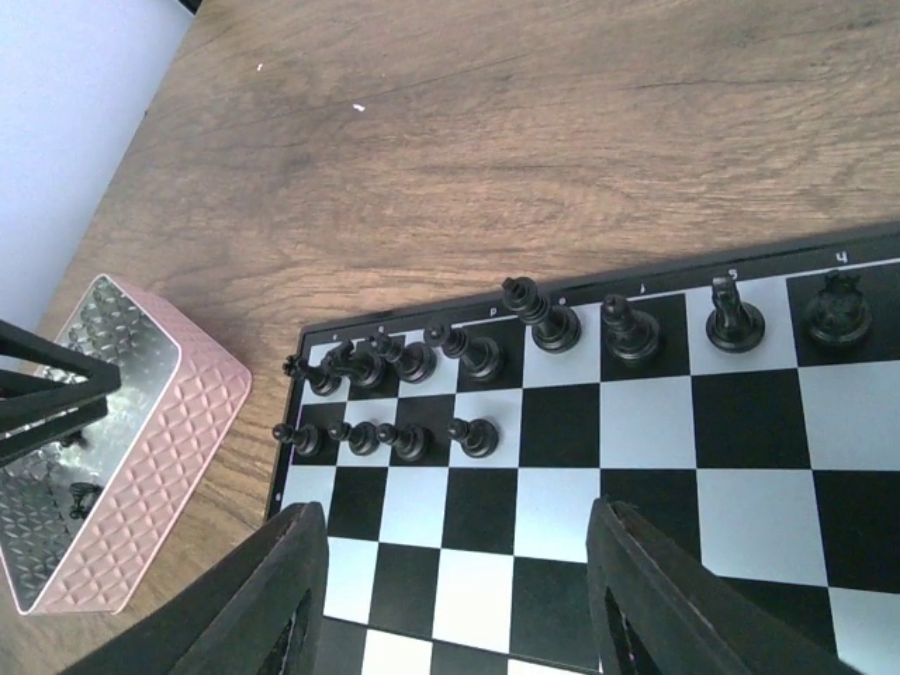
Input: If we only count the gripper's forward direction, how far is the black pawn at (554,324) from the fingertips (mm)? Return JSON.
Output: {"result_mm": 118}
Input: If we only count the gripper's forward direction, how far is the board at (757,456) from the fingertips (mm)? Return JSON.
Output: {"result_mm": 67}
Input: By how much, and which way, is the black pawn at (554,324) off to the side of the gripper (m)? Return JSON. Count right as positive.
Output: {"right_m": 0.037}
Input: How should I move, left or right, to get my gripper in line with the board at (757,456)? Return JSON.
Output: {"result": "right"}
